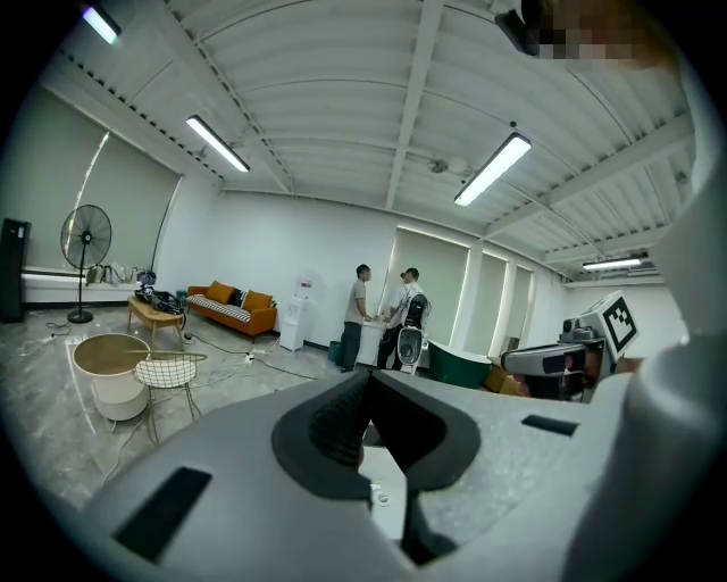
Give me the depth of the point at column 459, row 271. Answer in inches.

119.7 in

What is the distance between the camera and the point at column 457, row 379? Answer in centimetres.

219.8 cm

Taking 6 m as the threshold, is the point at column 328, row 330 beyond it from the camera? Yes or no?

No

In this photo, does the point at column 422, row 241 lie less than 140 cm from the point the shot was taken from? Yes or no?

No

